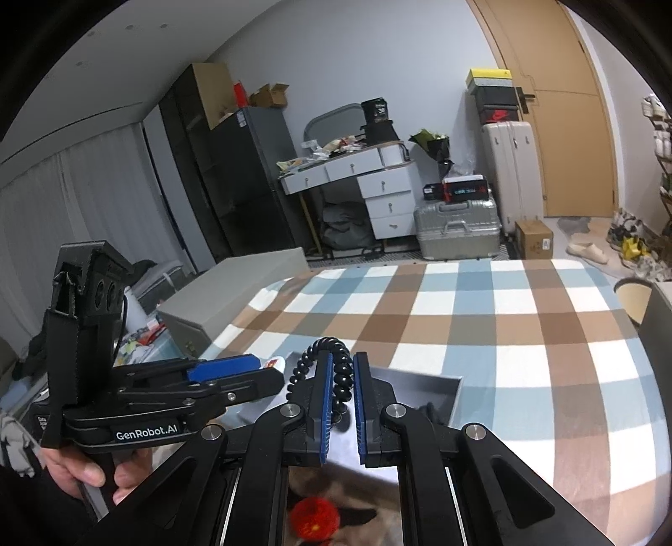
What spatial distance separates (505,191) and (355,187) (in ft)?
3.991

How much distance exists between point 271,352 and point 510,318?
0.362 metres

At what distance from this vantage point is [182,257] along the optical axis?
9.608 feet

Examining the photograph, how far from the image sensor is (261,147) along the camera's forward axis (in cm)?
173.1

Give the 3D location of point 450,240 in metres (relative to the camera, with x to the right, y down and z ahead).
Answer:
(0.577, -0.281, 1.299)

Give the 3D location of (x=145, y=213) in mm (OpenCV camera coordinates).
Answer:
(-2645, -1049, 2600)

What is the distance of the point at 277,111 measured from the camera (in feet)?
6.121

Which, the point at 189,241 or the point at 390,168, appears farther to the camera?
the point at 189,241

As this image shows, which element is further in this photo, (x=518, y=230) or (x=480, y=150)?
(x=480, y=150)

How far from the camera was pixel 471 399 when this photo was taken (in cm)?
22.1

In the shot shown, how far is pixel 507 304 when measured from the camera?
0.321 m

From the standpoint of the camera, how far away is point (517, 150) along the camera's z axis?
40.66 inches

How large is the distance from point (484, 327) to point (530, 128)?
1411 millimetres

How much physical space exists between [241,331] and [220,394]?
0.388 meters

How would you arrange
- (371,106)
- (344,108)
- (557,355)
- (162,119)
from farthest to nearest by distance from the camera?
(162,119), (344,108), (371,106), (557,355)

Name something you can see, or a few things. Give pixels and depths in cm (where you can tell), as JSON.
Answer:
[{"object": "black coiled bracelet", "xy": [315, 350]}, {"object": "grey cabinet", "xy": [235, 290], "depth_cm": 57.5}]

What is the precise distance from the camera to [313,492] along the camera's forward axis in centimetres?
18.1

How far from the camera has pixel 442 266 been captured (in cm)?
47.8
